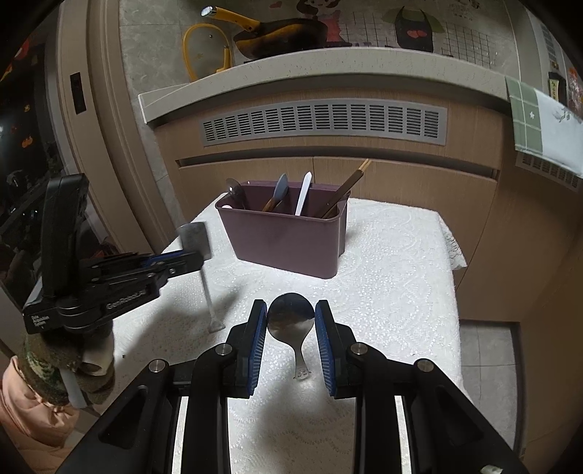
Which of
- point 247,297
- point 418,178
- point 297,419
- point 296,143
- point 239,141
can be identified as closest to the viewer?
point 297,419

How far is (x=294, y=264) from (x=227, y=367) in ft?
0.869

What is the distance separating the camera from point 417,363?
6.1cm

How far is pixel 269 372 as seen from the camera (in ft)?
0.739

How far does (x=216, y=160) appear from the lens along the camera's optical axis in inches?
22.67

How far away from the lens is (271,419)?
180 millimetres

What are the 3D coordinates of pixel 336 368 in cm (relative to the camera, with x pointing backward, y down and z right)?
(-6.7, 4.1, 1.6)

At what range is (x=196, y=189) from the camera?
66.0 centimetres

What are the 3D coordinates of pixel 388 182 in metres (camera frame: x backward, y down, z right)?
(-0.445, -0.142, 0.217)

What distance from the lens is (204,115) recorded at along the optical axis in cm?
48.3

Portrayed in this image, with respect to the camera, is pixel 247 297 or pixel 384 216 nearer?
pixel 247 297

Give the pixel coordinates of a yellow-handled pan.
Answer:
(276,32)

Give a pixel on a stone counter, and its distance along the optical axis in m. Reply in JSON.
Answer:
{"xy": [328, 69], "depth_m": 0.315}

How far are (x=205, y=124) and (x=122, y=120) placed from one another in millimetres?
269

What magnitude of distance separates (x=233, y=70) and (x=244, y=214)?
1.136 feet

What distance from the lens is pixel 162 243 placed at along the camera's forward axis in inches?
27.52

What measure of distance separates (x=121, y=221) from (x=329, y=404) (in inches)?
29.96

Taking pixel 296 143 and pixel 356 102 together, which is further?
pixel 296 143

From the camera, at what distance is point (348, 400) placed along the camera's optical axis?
187mm
